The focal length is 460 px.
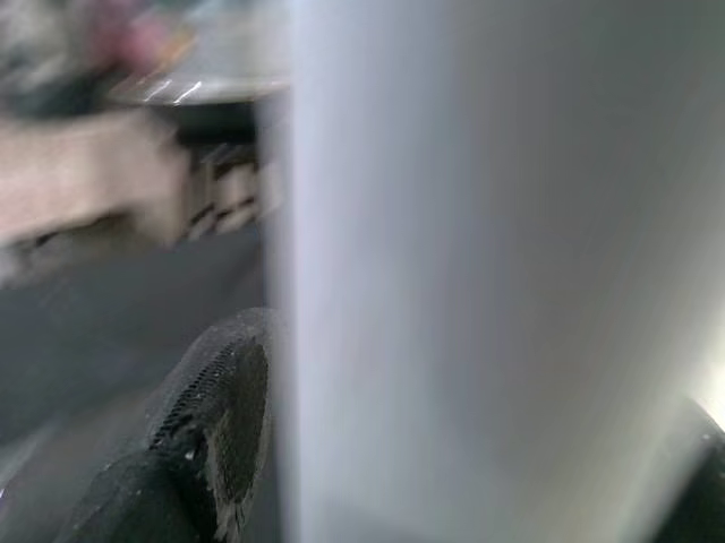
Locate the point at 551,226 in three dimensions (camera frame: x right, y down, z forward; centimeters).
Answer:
(2.0, -0.4, 4.9)

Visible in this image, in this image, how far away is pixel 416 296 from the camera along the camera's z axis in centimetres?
5.6

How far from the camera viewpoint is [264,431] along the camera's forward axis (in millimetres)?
88

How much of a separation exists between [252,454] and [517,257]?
0.186 feet

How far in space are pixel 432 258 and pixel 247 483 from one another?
0.052m

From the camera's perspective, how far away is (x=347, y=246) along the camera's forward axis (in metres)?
0.056

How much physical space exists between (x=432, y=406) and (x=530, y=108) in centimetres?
3.8

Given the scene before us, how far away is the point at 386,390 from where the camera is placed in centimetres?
6.2

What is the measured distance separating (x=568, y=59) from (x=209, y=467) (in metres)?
0.066

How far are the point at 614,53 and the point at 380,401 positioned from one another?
4.8 centimetres

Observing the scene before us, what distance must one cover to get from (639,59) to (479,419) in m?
0.044

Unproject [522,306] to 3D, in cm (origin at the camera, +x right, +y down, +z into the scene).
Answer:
(1.8, 0.4, 5.3)

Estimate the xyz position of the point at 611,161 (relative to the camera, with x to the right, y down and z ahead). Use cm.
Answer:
(2.5, -1.1, 4.6)

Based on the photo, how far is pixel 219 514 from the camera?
0.218ft

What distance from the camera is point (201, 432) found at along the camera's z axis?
64mm

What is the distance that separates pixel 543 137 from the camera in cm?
4.6

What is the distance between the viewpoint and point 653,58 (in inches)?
1.64

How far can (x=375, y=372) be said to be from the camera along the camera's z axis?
6.2 centimetres
